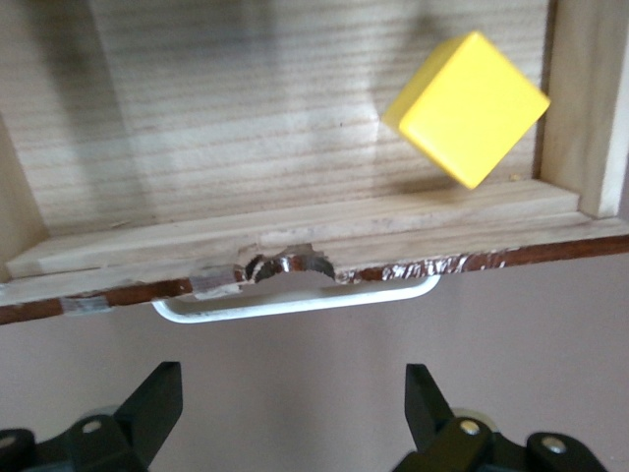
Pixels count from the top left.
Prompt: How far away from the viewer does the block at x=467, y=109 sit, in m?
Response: 0.167 meters.

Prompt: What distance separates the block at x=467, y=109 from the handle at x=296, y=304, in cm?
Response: Roughly 13.4 centimeters in a straight line.

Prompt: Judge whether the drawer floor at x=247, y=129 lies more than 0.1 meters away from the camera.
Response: yes

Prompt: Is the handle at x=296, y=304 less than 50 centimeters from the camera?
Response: yes

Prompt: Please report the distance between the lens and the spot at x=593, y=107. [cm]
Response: The spot at x=593, y=107 sits about 17.9 centimeters away.

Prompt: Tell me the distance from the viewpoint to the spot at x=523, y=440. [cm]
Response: Roughly 44.0 centimeters from the viewpoint.

